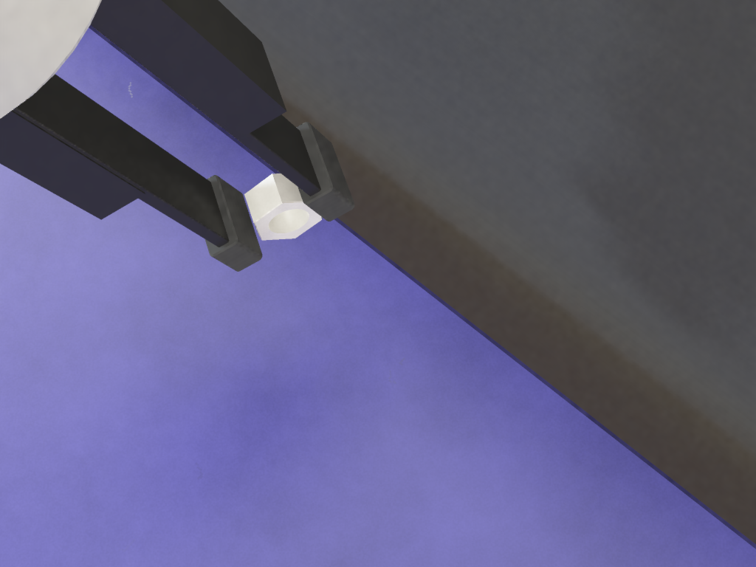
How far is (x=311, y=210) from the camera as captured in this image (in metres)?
0.336

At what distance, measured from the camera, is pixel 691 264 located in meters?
0.348

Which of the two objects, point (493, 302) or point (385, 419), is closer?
point (385, 419)

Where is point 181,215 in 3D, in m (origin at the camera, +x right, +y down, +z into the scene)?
(-0.052, -0.018, 0.306)

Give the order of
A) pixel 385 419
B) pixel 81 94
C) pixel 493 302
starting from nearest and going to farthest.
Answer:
pixel 81 94, pixel 385 419, pixel 493 302

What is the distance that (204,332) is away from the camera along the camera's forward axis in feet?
1.366

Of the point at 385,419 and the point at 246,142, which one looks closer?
the point at 246,142

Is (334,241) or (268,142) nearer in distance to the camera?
(268,142)

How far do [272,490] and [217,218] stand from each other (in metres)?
0.114

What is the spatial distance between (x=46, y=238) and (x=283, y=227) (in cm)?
12.8

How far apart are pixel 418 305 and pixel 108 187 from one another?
0.161 m

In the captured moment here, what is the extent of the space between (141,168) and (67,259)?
0.473 feet

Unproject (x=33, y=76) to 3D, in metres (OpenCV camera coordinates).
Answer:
(-0.062, -0.037, 0.207)

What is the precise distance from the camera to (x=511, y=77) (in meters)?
0.337

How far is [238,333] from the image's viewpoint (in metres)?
0.416

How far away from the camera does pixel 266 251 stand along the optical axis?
16.84 inches

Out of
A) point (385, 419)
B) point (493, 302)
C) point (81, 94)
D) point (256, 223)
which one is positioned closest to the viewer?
point (81, 94)

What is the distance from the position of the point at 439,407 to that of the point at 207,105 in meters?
0.173

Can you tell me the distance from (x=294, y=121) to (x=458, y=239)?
0.089 meters

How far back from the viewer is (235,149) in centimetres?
44.3

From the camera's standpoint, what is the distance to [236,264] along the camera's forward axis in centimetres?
33.5

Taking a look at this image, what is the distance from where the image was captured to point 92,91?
0.452 metres

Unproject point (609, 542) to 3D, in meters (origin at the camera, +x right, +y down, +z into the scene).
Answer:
(0.078, 0.087, 0.390)
